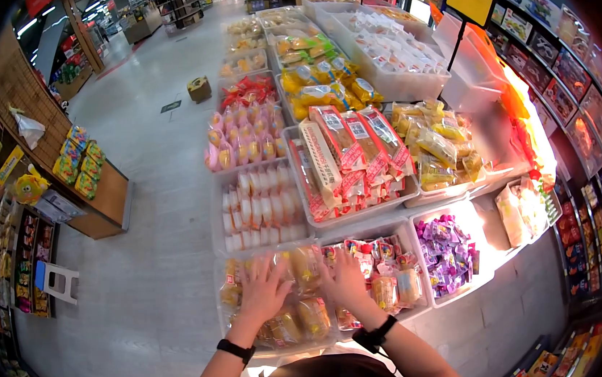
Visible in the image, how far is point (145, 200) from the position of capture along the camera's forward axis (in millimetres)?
1644

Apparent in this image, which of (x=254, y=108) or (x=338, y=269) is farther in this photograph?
(x=254, y=108)

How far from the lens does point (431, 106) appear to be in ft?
1.890

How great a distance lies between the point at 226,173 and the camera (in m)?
0.717

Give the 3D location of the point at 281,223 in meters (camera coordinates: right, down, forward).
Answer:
(-0.063, 0.112, 0.704)

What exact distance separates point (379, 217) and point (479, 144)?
1.878 feet

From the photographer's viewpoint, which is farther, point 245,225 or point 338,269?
point 245,225

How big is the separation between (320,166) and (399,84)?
1.372 feet

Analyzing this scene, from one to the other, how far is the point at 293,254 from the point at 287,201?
18.2 centimetres

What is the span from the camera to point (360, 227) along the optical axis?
2.111 ft

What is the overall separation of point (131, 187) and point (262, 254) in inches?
75.19

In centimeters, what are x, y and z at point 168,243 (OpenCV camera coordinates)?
(-103.6, 42.0, 148.7)

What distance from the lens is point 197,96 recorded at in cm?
212.9

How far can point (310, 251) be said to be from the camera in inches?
20.91

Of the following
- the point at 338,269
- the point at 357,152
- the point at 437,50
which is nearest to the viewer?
the point at 338,269

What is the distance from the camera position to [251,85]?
3.405ft

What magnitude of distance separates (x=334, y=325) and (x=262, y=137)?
0.625 meters

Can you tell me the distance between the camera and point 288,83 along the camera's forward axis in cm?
69.4

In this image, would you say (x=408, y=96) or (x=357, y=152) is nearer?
(x=357, y=152)

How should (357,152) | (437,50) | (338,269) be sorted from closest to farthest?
(338,269), (357,152), (437,50)

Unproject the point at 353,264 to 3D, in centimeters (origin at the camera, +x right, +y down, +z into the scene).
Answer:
(12.1, 17.2, 47.7)

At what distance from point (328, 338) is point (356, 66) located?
35.17 inches

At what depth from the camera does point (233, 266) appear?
1.736ft
